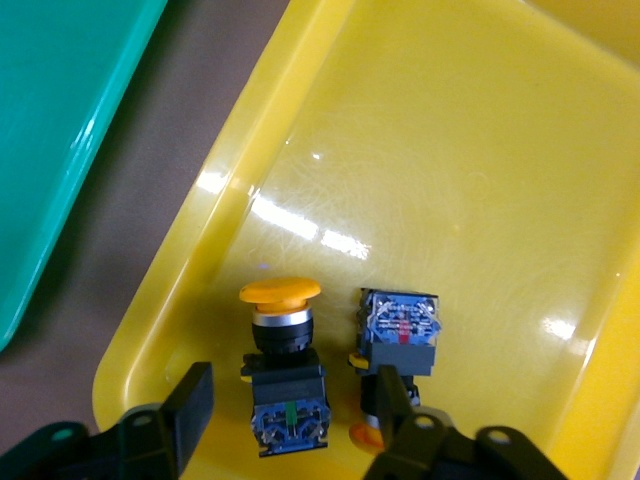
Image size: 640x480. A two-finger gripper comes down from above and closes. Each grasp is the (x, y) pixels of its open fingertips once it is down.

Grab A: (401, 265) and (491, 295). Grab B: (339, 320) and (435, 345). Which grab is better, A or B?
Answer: B

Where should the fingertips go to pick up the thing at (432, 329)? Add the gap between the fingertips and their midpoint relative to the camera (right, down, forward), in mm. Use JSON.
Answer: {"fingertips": [[335, 324], [439, 343]], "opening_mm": 58, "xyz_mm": [35, 49, 205]}

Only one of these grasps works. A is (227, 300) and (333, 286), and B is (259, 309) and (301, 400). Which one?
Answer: A

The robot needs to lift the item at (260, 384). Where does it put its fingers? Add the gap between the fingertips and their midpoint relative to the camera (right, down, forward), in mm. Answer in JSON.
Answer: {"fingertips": [[229, 362], [330, 347]], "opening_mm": 52, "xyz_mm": [-21, 58, 197]}

